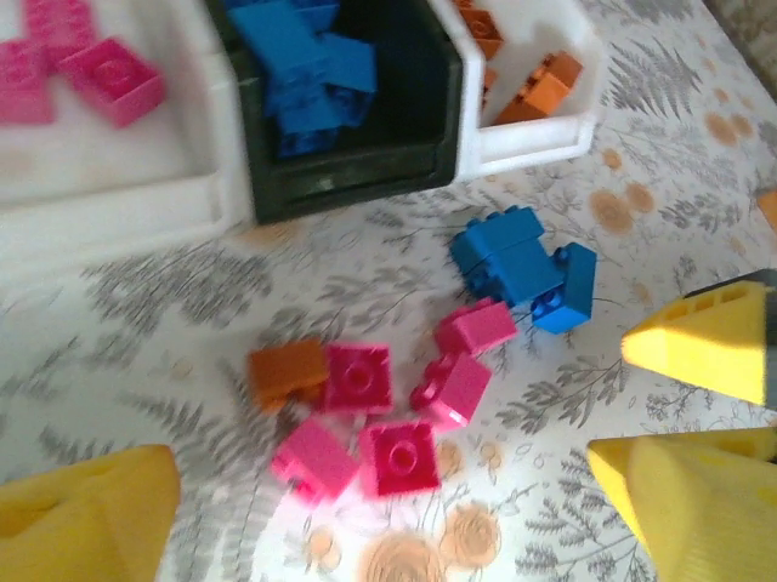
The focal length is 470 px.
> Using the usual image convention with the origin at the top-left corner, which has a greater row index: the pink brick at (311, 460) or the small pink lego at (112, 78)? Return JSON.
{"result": "the pink brick"}
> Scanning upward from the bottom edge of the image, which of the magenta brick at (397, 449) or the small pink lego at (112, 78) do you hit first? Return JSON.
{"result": "the magenta brick"}
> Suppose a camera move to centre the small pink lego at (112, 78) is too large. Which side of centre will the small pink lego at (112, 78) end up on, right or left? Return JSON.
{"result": "right"}
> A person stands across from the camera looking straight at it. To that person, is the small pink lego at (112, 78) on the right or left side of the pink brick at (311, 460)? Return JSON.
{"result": "right"}
